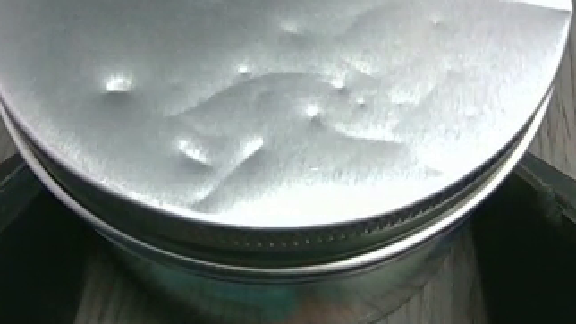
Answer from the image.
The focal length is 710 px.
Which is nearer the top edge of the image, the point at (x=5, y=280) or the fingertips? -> The fingertips
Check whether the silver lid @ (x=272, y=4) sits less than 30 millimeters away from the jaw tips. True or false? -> False
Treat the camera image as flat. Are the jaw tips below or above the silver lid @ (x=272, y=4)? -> Below
